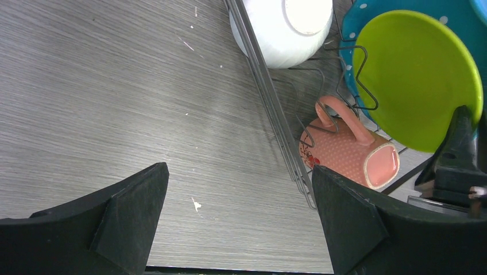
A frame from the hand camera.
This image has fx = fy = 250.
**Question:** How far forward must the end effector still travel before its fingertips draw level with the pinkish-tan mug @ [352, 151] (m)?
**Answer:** 0.080 m

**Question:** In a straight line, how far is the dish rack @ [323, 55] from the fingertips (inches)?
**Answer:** 10.9 in

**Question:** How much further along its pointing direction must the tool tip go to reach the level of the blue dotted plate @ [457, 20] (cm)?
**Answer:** 12.8 cm

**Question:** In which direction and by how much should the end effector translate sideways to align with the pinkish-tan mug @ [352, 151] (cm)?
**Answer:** right 12.2 cm

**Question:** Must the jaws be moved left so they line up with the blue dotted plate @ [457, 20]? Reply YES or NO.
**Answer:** NO

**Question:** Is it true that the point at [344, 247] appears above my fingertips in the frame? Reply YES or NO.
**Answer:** NO

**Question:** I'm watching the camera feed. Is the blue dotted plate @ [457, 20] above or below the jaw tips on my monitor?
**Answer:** above

